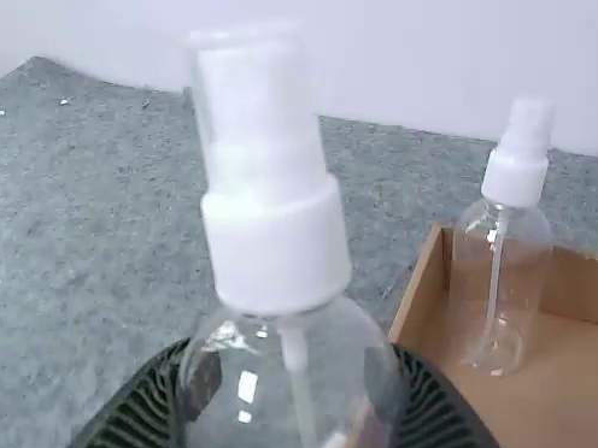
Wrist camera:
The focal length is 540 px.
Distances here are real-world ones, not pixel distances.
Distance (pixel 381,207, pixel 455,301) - 13.1 centimetres
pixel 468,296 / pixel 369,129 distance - 23.4 centimetres
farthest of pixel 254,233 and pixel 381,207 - pixel 381,207
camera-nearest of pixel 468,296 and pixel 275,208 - pixel 275,208
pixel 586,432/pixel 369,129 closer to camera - pixel 586,432
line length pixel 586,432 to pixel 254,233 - 24.5 centimetres
